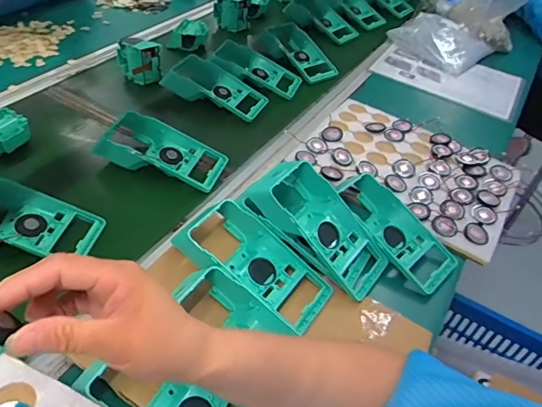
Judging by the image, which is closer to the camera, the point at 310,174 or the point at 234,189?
the point at 310,174

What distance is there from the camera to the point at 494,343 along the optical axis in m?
1.014

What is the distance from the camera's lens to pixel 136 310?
26.2 cm

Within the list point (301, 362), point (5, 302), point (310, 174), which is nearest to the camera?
point (5, 302)

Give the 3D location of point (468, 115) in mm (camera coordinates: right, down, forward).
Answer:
(427, -189, 958)

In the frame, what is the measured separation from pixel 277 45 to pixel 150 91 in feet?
0.971

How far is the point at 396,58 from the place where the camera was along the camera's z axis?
1.060m

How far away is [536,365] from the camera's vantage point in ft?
3.258

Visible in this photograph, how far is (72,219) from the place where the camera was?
570mm

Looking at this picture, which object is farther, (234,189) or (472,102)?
(472,102)

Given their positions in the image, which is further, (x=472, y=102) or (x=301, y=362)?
(x=472, y=102)

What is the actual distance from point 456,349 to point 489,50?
74.8cm

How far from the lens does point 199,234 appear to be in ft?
1.937

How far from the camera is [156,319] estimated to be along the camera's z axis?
26.8 centimetres

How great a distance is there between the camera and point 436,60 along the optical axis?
1.050 metres

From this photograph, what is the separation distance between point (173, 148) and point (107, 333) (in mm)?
463

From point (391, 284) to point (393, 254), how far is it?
0.042 metres

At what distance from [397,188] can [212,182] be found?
0.931 feet

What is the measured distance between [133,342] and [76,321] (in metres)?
0.035

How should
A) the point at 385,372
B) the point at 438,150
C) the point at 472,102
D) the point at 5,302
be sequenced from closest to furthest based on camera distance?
the point at 5,302
the point at 385,372
the point at 438,150
the point at 472,102

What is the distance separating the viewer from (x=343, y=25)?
1.161 m

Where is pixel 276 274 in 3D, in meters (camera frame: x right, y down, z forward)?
(0.007, 0.086, 0.537)

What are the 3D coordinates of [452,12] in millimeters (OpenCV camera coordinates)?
(502, -528, 1230)
